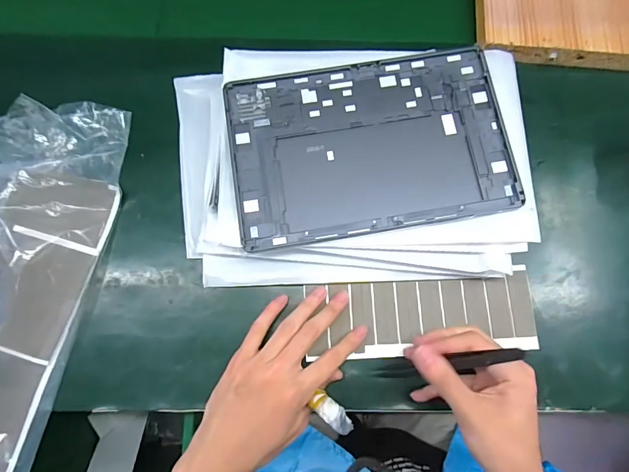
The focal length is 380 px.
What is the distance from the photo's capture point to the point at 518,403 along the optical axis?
27.1cm

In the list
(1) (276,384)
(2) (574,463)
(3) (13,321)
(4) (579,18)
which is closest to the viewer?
(1) (276,384)

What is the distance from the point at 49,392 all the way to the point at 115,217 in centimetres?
16.6

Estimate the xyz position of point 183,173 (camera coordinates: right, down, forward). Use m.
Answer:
(-0.130, -0.062, 0.393)

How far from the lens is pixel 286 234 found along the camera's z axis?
342 mm

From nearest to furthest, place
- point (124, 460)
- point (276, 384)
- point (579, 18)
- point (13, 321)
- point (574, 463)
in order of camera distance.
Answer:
point (276, 384)
point (13, 321)
point (579, 18)
point (124, 460)
point (574, 463)

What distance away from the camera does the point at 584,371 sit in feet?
1.129

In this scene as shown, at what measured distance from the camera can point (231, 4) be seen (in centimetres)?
52.6

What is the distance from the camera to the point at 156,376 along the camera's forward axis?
0.356m

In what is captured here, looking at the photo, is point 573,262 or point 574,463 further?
point 574,463

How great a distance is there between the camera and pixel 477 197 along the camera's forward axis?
33.8 centimetres

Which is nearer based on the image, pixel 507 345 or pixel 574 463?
pixel 507 345

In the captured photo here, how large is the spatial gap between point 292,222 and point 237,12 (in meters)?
0.352

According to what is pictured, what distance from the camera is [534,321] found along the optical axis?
354 millimetres

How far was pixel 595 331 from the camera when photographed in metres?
0.353

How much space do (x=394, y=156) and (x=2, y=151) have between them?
358mm

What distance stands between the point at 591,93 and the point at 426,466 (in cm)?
47.4

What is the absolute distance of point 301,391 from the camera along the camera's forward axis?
1.006 feet

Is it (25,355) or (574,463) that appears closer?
(25,355)

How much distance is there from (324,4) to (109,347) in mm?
517

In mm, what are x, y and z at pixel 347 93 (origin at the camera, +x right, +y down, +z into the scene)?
(33, -138, 370)

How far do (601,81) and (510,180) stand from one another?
0.206 m

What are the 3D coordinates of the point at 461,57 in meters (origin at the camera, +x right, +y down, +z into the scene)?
(0.147, -0.178, 0.372)
